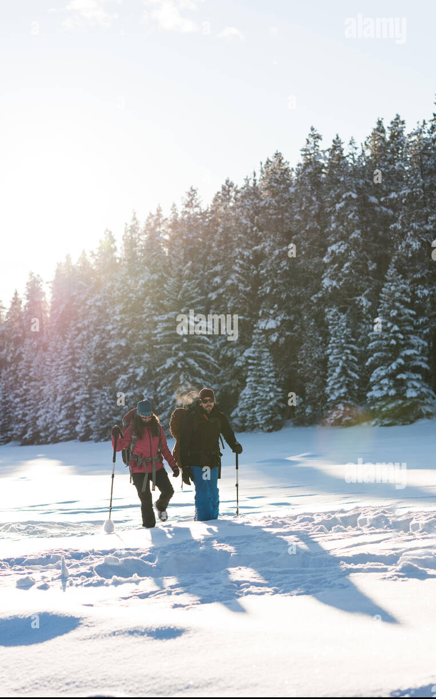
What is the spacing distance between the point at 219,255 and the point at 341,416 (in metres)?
17.1

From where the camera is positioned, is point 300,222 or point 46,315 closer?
point 300,222

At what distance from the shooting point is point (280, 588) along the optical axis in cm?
490

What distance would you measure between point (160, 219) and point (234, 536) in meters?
59.4

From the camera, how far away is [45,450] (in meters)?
45.1

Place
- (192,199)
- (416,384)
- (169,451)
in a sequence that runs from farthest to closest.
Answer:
(192,199) > (416,384) > (169,451)

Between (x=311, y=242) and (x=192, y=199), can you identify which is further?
(x=192, y=199)

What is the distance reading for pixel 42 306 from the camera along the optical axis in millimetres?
73348

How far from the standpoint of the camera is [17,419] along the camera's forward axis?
199ft

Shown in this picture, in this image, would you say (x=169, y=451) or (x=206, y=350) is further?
(x=206, y=350)

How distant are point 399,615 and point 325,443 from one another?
24.9 m

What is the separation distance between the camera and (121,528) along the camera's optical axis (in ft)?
31.2

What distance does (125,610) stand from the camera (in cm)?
442

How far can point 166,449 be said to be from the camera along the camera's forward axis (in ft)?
29.8

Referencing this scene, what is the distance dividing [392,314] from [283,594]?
2797cm

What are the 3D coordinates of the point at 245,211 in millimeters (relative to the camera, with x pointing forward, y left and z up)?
(43362, -1879, 9556)

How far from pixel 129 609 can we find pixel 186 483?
421cm

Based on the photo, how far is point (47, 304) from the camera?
76.5m

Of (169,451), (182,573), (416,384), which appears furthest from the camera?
(416,384)

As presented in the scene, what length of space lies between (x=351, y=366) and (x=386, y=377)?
3.53m

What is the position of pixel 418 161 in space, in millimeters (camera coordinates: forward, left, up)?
(33301, -10643, 9996)

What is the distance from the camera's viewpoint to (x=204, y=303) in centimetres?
4388

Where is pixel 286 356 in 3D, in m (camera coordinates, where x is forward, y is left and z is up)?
(39.68, -4.37, -0.44)
